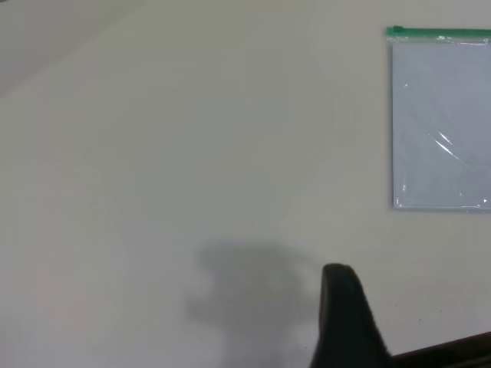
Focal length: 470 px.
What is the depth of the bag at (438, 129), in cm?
59.8
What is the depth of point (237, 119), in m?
0.60
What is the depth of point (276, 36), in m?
0.61
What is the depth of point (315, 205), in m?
0.59
